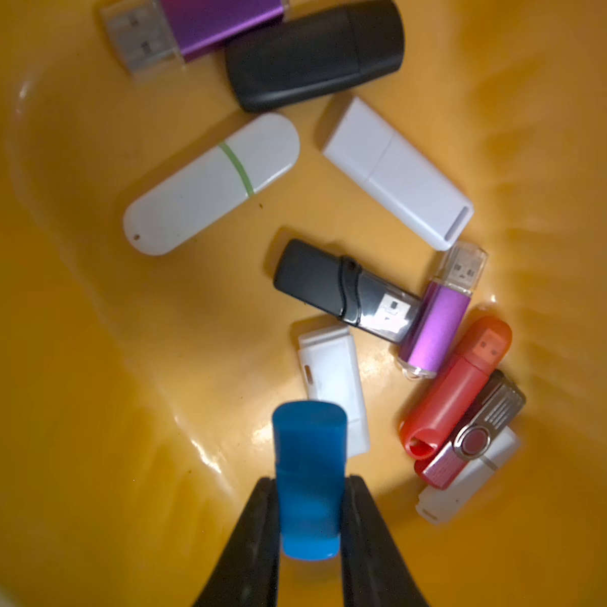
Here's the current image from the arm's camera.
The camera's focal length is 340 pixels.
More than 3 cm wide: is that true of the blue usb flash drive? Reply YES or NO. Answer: NO
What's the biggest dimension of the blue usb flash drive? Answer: 3.9 cm
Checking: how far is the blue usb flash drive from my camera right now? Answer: 7.7 cm
